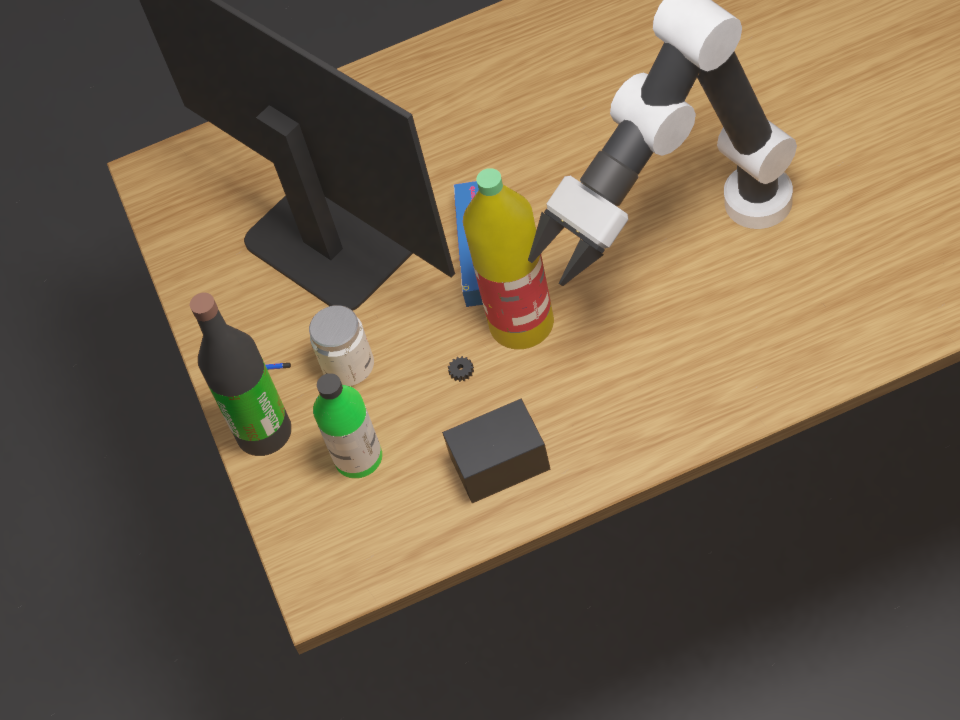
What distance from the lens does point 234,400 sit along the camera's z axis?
226.5cm

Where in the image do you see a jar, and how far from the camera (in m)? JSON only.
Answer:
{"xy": [341, 344], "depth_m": 2.340}

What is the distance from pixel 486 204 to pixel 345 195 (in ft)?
0.876

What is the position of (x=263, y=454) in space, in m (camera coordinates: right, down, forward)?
(-0.284, 0.124, 2.378)

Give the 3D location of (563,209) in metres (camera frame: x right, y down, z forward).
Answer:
(0.103, -0.185, 2.228)

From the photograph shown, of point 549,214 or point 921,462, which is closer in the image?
point 549,214

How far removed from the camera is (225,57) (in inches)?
91.62

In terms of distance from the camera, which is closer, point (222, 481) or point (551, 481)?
point (551, 481)

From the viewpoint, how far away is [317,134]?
2.300 meters

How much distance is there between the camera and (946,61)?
2.573m

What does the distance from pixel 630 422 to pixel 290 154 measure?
0.558 meters

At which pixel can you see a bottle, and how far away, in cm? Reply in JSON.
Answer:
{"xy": [507, 264], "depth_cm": 225.3}

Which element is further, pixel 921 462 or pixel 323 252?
pixel 921 462

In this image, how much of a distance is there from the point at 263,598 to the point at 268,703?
19.4 cm

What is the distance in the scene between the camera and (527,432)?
89.17 inches

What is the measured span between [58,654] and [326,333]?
1.066m

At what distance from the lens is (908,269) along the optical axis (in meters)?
2.392

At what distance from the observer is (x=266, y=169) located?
8.692 feet

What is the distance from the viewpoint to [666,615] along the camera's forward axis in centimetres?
298.2
